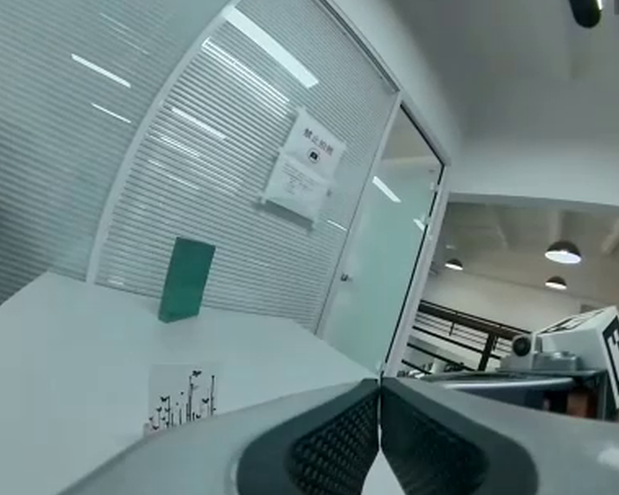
So how far is the surface at (213, 285) from the surface at (204, 394)? [cm] Just the number.

78.1

Tell me how far it is between the surface at (222, 211) and the surface at (466, 293). [cm] Just the number.

567.6

How far is the surface at (204, 394) from me, looking through this camera? [cm] Just the number.

29.6

Given the surface at (415, 298) and the surface at (213, 285), return the one farther from the camera.

surface at (415, 298)

Could you estimate how far the surface at (466, 293) is from the camera? [cm] Just the number.

490.3

Distance from camera to the surface at (531, 156) minus distance to the surface at (267, 87): what is it? [cm] Just the number.

48.2

Can you tell if the surface at (222, 211) is more than 52 centimeters away from the camera?

yes

